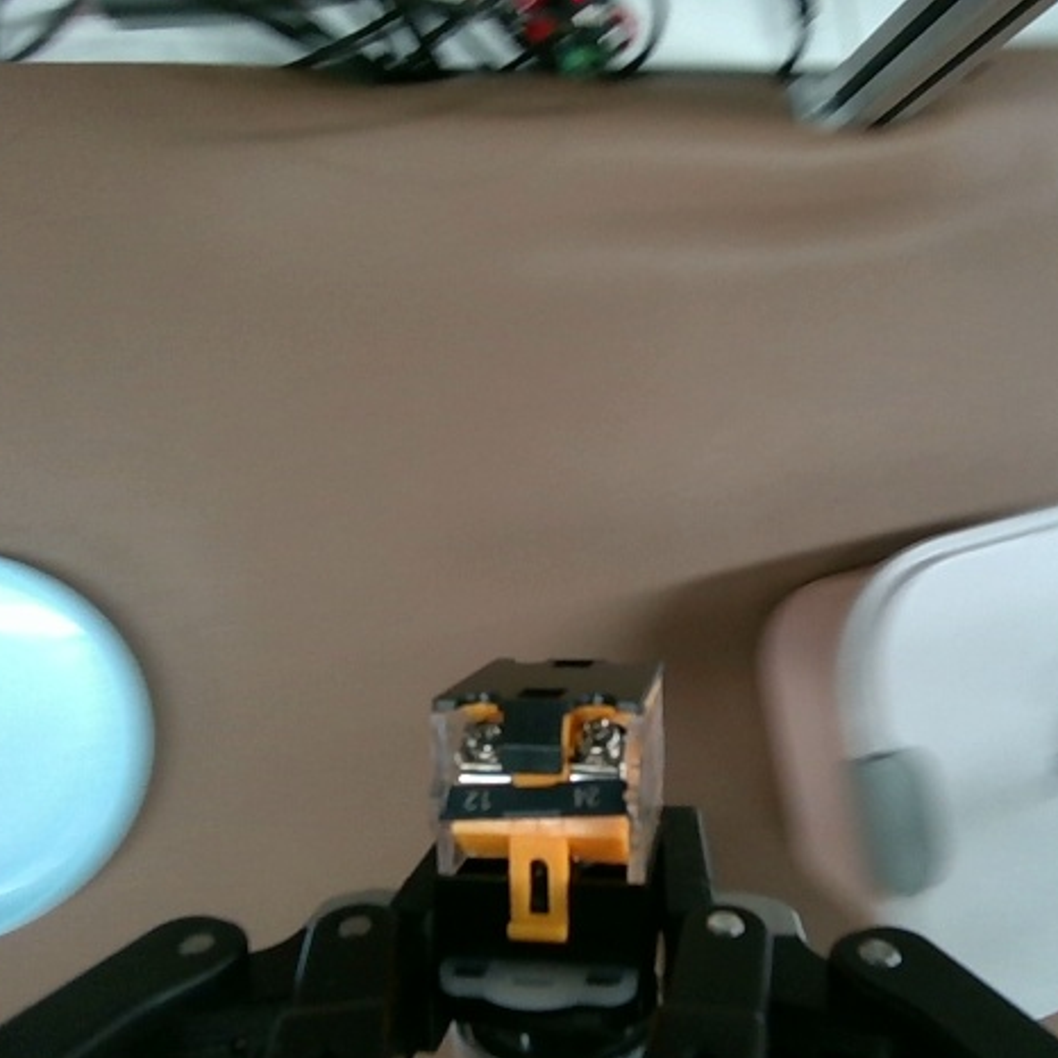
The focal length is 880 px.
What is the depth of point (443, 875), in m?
0.13
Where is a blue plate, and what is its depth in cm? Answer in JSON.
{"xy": [21, 707], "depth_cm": 41.7}
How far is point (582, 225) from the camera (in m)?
0.51
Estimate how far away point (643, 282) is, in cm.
52.2
